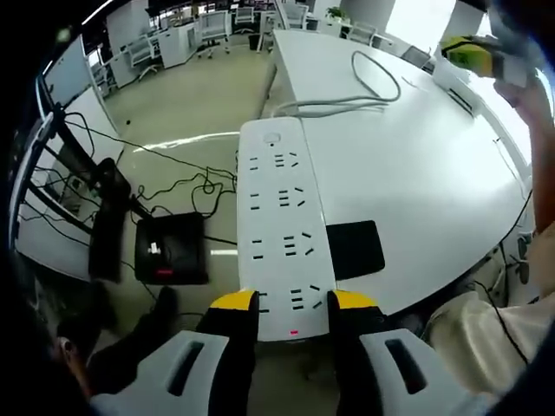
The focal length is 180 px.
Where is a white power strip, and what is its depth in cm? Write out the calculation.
Position in the image: (282, 230)
Opposite edges: (237, 236), (324, 222)
Size in pixels = sqrt((324 - 237)^2 + (236 - 222)^2) = 88 px
Real size: about 7.2 cm
Distance from the camera = focal length * real size / size in pixels = 180 * 7.2 / 88 = 14.7 cm
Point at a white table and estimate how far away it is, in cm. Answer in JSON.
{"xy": [417, 182], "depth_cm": 20.6}
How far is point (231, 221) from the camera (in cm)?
92.9
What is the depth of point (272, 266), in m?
0.132
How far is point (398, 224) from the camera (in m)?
0.173
